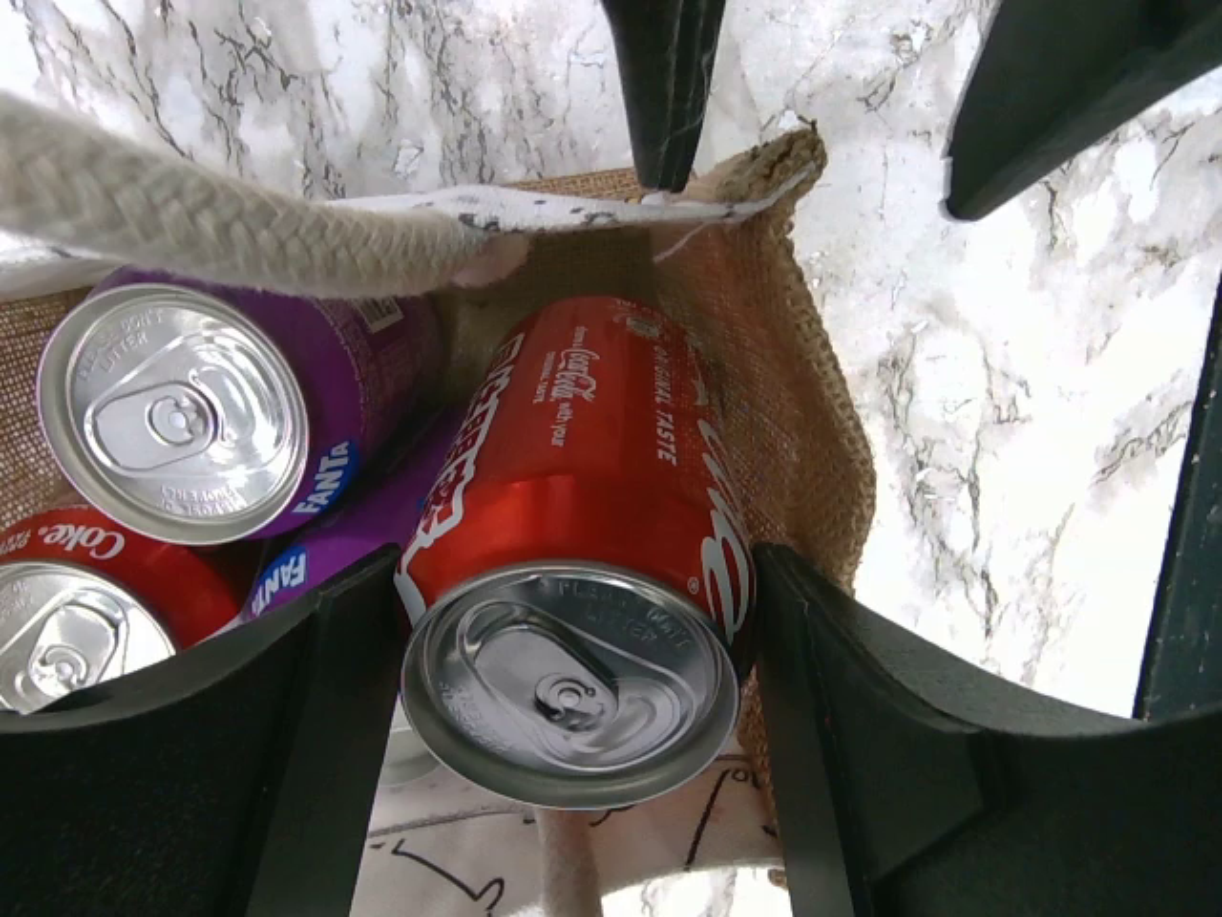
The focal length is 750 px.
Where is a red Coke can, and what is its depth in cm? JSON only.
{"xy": [575, 577], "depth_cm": 10.7}
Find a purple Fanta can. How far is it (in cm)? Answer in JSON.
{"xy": [210, 411], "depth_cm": 14.8}
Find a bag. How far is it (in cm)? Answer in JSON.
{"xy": [451, 849], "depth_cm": 16.1}
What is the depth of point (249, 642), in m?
0.09
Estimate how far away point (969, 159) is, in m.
0.10
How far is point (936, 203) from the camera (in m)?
0.25
